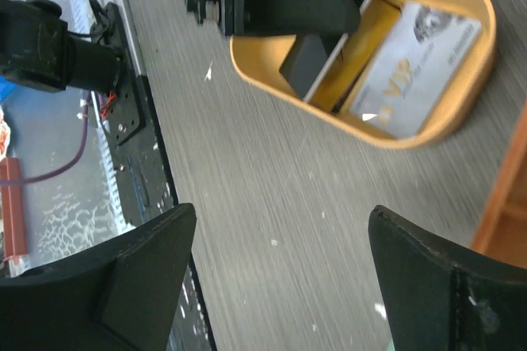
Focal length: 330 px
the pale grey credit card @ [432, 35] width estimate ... 5 centimeters
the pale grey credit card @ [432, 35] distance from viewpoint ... 22 centimeters
